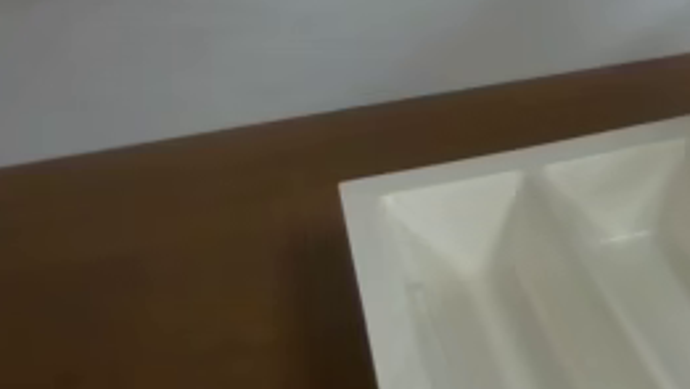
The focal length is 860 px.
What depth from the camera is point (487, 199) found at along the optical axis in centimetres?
41.1

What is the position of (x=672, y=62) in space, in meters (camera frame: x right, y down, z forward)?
(0.239, -0.096, 0.610)

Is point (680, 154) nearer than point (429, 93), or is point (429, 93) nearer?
point (680, 154)

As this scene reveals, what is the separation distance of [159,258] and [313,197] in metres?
0.097

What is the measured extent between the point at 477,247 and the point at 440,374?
79 millimetres

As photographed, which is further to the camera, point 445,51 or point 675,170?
point 445,51

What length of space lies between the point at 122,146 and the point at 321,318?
0.929 ft

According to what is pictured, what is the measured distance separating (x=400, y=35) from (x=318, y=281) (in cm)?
23.3

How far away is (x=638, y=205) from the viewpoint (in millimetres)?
418

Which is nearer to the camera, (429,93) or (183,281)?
(183,281)

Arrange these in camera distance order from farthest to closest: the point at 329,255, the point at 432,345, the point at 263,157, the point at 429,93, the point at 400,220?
the point at 429,93 → the point at 263,157 → the point at 329,255 → the point at 400,220 → the point at 432,345

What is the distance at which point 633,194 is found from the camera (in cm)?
41.6

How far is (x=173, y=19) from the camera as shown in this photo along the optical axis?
1.979 feet

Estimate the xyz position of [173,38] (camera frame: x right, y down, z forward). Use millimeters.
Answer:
(-115, -105, 609)

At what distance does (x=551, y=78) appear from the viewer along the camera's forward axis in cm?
62.2

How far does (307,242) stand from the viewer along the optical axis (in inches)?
18.98

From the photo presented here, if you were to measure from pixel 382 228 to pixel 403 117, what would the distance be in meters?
0.234

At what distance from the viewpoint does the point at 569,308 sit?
35.4cm

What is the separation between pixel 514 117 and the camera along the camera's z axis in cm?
57.6

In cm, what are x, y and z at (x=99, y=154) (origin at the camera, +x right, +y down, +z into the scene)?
(-17.4, -2.7, 63.8)

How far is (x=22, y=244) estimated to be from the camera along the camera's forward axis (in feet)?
1.761

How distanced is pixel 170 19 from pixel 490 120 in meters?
0.226

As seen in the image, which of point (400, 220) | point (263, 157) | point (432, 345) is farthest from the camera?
point (263, 157)
